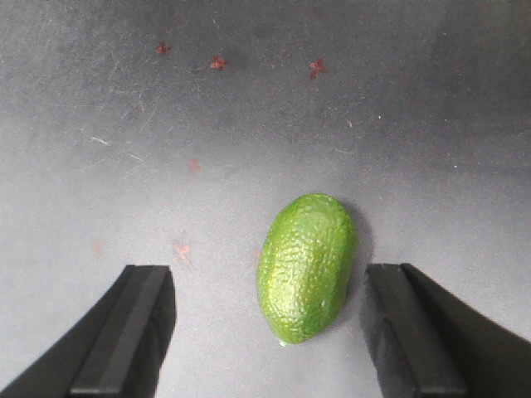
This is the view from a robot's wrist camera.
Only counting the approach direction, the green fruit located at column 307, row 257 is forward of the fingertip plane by 8 cm.
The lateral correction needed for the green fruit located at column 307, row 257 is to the right.
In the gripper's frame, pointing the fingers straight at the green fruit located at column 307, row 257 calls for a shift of 2 cm right and 4 cm down.
